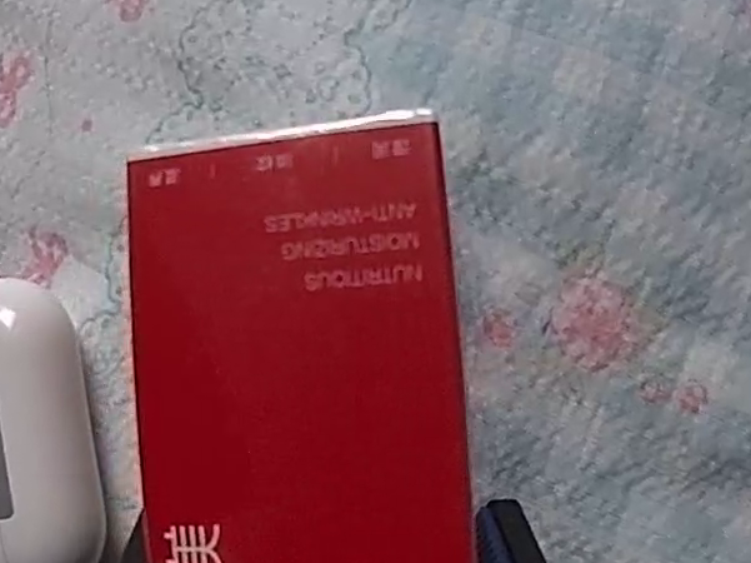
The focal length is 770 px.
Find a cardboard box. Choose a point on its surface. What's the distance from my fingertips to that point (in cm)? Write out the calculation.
Where the fingertips would meet: pixel (334, 537), depth: about 12.9 cm
Cardboard box: pixel (295, 305), depth: about 9.3 cm
Forward = object depth - fingertip depth = 9.3 - 12.9 = -3.6 cm
Right of the fingertips: about -0.5 cm
Down from the fingertips: about -3.9 cm
Straight-line distance = sqrt(forward^2 + right^2 + down^2) = sqrt((-3.6)^2 + (-0.5)^2 + (-3.9)^2) = 5.3 cm
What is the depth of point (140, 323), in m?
0.096
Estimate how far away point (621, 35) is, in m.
0.123
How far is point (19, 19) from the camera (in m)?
0.155
